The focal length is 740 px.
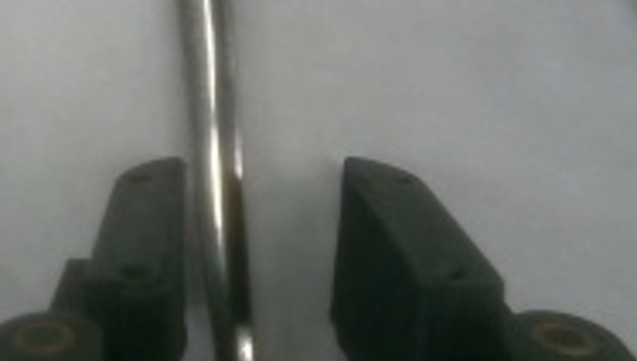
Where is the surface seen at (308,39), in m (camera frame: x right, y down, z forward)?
(-0.002, -0.021, 0.112)

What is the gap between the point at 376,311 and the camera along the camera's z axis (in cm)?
8.1

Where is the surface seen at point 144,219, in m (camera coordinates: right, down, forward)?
(-0.019, 0.004, 0.078)

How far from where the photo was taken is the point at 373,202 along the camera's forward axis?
8.4cm

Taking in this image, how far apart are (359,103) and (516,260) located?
0.03 metres

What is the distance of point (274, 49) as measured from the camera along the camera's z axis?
112mm

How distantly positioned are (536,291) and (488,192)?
16mm

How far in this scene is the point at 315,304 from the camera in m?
0.11

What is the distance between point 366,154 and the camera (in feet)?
0.37

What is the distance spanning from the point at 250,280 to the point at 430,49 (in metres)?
0.04

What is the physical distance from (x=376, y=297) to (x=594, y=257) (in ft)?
0.17

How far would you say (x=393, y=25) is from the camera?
114mm

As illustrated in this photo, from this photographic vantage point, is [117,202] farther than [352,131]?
No

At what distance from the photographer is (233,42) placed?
111 millimetres

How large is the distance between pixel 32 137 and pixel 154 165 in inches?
0.77

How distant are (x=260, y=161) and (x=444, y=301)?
0.157 feet

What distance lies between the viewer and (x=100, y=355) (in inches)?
2.52

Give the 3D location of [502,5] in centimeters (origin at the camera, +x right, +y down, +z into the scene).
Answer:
(2.7, -2.6, 11.6)

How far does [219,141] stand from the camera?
0.11m

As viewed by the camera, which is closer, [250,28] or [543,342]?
[543,342]

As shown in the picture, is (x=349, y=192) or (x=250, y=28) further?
(x=250, y=28)
